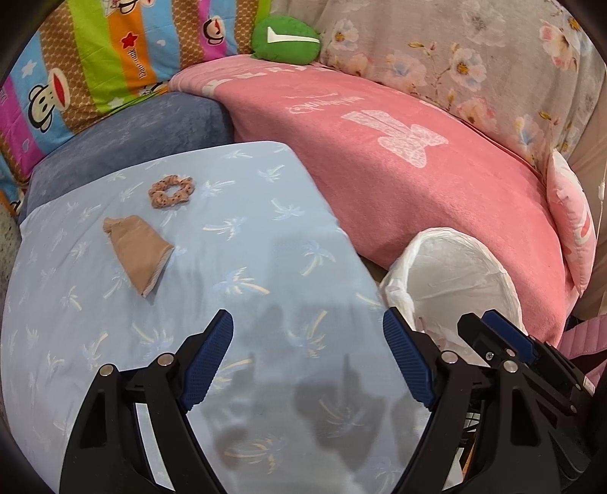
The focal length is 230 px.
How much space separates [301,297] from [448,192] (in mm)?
312

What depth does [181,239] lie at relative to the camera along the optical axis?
0.265 metres

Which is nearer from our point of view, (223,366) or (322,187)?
(223,366)

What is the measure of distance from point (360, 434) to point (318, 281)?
171 millimetres

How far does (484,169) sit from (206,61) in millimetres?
1137

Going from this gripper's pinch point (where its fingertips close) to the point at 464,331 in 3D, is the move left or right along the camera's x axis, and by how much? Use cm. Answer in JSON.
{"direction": "right", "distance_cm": 10.4}

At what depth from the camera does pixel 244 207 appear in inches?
12.27

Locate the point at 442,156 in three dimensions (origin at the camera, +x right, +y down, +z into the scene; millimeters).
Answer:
(302, -206, 434)

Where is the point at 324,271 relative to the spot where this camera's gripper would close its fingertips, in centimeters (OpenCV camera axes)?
(1.8, -0.8, 13.7)

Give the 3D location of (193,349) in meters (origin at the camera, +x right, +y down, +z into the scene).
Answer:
(-0.046, 0.040, 0.078)

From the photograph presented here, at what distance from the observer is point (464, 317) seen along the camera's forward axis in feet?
0.418

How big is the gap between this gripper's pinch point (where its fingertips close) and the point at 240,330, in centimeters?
11.5

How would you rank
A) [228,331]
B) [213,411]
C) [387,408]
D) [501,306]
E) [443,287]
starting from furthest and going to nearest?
[443,287], [501,306], [387,408], [213,411], [228,331]

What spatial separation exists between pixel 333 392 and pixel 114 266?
0.298 m

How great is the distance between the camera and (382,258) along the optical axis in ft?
1.557

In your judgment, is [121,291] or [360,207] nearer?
[121,291]

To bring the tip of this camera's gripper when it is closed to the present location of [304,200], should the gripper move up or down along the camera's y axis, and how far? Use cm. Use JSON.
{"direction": "up", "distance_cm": 10.5}

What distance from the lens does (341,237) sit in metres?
0.305

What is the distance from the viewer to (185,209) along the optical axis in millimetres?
295

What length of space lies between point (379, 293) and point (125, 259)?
30.2 cm

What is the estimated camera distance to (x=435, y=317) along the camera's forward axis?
0.429 m

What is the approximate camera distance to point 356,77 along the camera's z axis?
0.821 metres

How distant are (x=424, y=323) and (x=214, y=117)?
80.5cm

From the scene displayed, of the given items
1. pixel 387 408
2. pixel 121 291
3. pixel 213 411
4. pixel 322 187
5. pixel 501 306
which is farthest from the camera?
pixel 322 187

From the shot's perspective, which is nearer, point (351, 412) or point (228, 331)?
point (228, 331)

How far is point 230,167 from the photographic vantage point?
0.366 metres

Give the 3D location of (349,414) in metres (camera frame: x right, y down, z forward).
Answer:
(0.037, 0.153, 0.175)
